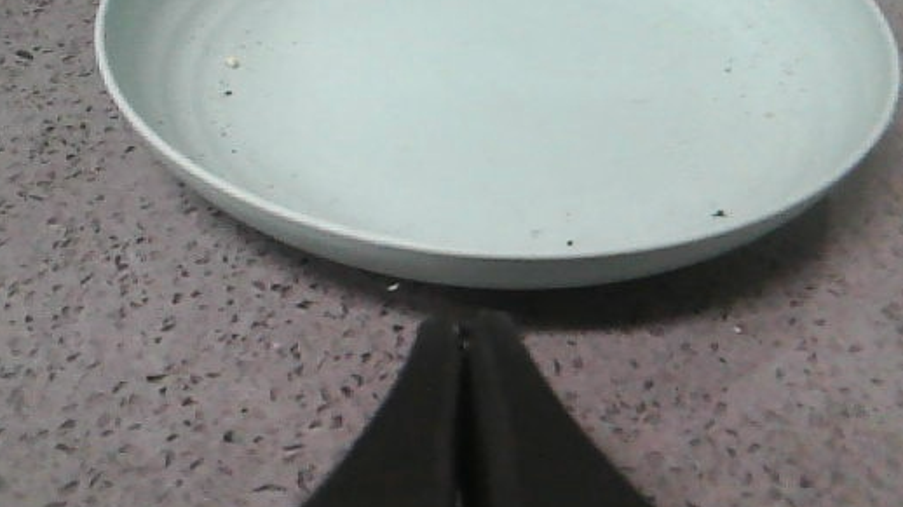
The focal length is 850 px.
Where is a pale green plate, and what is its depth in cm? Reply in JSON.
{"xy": [494, 61], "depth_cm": 24.3}
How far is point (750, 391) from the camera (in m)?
0.161
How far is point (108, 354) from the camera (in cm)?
16.2
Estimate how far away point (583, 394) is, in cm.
15.9
